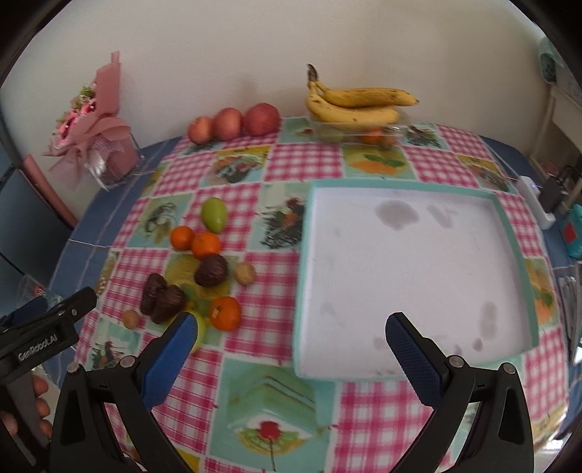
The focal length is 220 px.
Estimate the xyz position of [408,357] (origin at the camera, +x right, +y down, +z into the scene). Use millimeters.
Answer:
(50, 45, 76)

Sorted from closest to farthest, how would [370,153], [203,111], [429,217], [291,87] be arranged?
[429,217], [370,153], [291,87], [203,111]

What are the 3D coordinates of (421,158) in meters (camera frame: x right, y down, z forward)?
(0.234, -0.163, 0.323)

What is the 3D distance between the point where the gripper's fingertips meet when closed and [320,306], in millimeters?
99

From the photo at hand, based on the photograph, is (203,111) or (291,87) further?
(203,111)

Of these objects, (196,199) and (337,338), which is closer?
(337,338)

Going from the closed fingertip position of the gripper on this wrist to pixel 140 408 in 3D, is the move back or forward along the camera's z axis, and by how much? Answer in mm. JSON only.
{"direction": "back", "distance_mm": 88}

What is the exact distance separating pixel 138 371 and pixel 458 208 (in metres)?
0.374

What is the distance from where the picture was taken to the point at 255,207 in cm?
31.5

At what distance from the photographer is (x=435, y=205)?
0.865ft

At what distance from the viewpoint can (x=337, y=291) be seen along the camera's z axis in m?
0.227

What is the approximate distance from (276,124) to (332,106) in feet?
0.483

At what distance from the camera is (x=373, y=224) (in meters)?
0.263

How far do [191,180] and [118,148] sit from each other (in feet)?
0.795

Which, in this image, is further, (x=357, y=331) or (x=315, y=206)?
(x=315, y=206)

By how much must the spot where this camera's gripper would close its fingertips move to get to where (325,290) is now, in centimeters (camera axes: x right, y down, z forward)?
(3.6, 0.6, 10.1)

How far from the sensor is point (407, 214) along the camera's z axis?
10.34 inches

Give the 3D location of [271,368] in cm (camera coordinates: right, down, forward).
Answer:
(-1.8, 11.6, 19.7)

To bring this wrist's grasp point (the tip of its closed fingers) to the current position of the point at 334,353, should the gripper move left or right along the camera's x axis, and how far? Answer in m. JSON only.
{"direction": "right", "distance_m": 0.042}

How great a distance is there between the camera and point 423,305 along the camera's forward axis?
200 mm

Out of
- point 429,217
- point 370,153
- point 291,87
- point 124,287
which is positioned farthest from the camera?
point 291,87

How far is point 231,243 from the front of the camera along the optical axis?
28.8cm

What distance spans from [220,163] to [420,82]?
0.478m

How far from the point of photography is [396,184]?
264mm

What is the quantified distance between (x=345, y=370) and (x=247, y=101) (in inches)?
22.15

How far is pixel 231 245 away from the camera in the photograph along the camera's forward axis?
0.286m

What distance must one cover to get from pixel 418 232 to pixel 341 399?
21.1 centimetres
